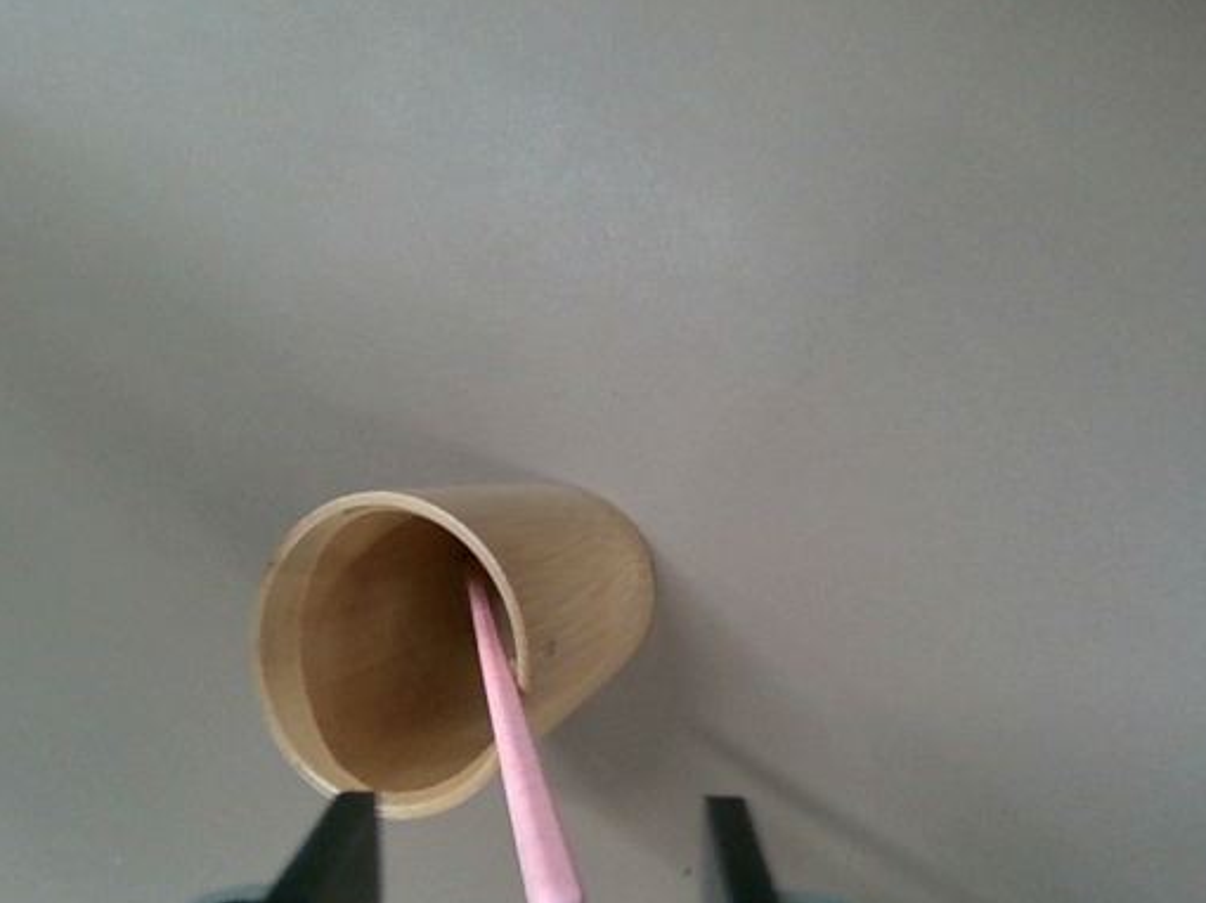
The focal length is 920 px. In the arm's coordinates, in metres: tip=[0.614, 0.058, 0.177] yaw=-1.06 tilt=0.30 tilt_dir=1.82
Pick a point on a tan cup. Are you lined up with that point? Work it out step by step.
Tan cup: at (367, 660)
Spot straight below the gripper: (546, 842)
Error right in the image ≈ -0.092 m
Error up in the image ≈ 0.010 m
Image right, in the arm's axes = (cos(yaw), sin(yaw)) = (cos(-1.06), sin(-1.06)) = (0.489, -0.872)
Image up, in the arm's axes = (-sin(yaw), cos(yaw)) = (0.872, 0.489)
Move = error right * image right + error up * image up = -0.092 * (0.489, -0.872) + 0.010 * (0.872, 0.489) = (-0.036, 0.085) m
Goal = tip + move = (0.614, 0.058) + (-0.036, 0.085) = (0.578, 0.143) m
Length of the move = sqrt((-0.036)^2 + 0.085^2) = 0.092 m
Lined up (within 0.02 m)? 0.092 >= 0.02, so no
